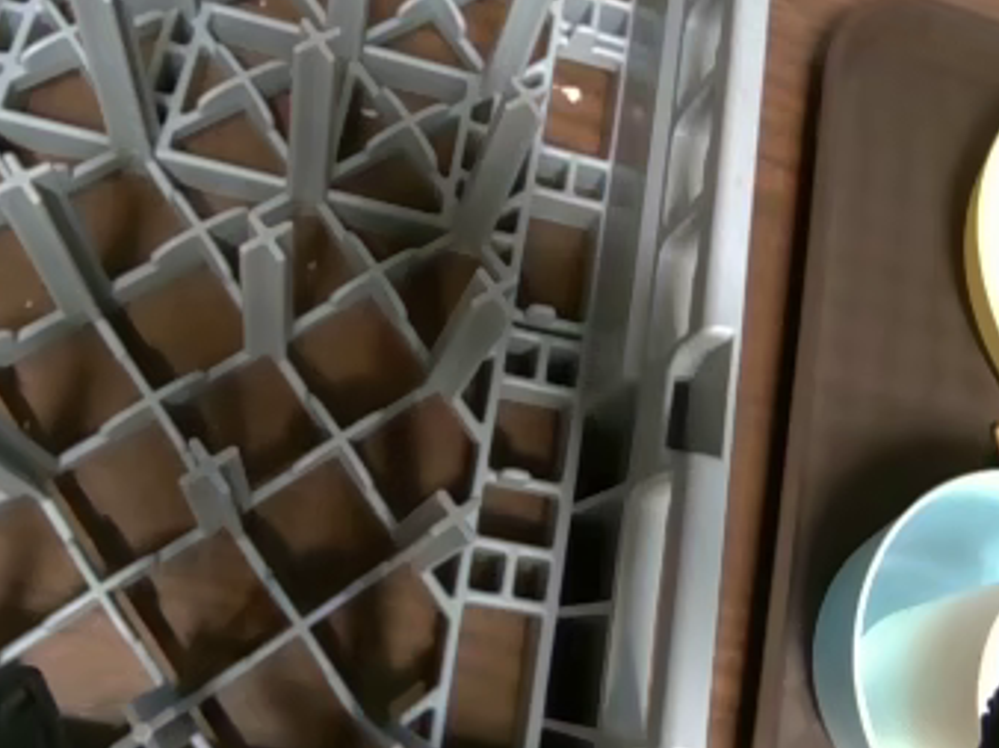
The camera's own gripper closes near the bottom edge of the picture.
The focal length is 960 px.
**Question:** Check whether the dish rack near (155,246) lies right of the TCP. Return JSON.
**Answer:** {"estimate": false}

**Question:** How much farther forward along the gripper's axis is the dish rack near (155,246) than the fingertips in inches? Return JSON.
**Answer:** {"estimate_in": 8.5}

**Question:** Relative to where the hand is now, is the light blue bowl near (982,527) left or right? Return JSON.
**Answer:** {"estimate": "right"}

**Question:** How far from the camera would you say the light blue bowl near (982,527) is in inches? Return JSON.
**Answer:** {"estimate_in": 12.2}

